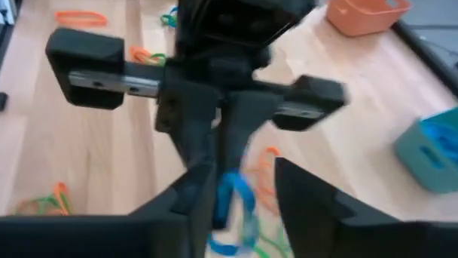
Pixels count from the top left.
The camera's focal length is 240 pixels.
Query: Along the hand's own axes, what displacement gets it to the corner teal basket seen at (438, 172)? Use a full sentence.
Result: From the current fingertip position, the corner teal basket is reached by moving 250 millimeters to the right, 105 millimeters down and 160 millimeters forward.
